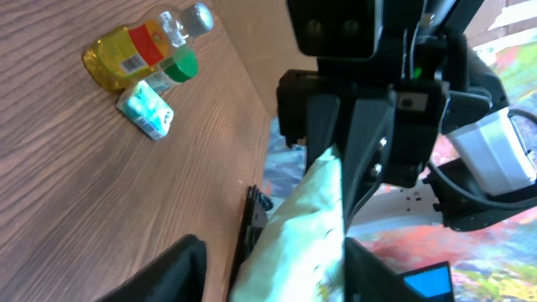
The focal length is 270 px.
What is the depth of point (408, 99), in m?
0.164
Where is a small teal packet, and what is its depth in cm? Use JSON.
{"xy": [143, 105], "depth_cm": 36.4}
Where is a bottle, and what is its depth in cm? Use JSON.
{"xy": [131, 54], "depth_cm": 31.4}
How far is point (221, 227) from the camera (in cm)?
50.6
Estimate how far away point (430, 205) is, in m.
0.409
